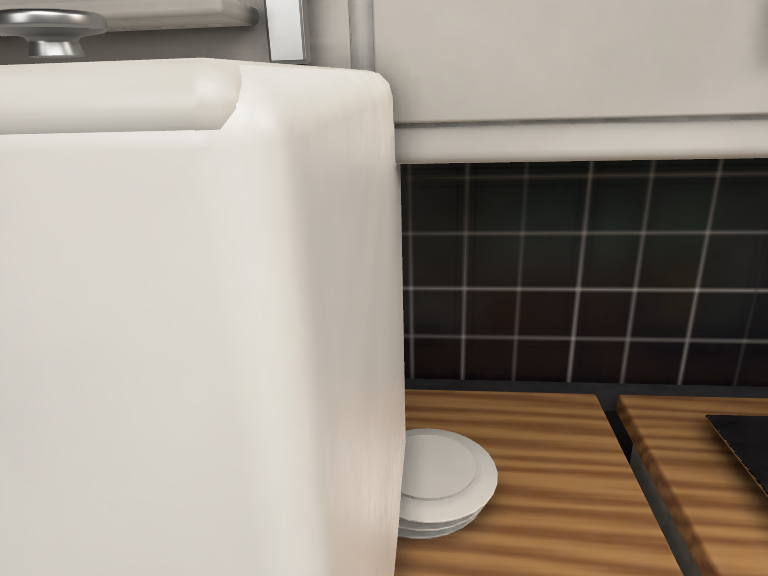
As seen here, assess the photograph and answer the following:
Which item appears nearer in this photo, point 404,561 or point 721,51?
point 721,51

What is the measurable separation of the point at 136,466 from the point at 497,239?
1.054 meters

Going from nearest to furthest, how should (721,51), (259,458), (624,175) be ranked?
(259,458) → (721,51) → (624,175)

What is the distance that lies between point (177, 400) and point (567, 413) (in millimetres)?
1136

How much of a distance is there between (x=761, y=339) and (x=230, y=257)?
140.4 cm

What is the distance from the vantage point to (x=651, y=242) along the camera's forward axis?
121.4 cm

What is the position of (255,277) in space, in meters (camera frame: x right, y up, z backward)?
(-0.058, 0.005, -0.246)

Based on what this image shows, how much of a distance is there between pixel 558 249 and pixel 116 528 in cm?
110.5

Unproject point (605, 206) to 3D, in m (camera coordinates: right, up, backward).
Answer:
(0.485, 0.178, -1.195)

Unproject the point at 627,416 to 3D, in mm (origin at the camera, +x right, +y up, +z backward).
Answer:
(557, -294, -1250)

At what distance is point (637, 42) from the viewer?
2.270 feet

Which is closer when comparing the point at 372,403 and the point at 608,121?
the point at 372,403

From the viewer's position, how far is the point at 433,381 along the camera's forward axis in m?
1.381

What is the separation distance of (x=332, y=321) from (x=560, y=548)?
2.516ft

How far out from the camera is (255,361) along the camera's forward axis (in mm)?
261

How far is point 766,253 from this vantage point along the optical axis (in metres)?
1.199

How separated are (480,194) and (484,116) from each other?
0.478 metres

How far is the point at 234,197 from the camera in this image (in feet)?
0.762

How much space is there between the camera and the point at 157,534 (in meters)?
0.303

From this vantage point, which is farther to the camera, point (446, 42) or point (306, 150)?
point (446, 42)

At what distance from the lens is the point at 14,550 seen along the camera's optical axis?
1.046 feet

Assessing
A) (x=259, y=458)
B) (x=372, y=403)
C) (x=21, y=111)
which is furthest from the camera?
(x=372, y=403)

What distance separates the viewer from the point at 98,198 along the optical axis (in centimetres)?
23.5
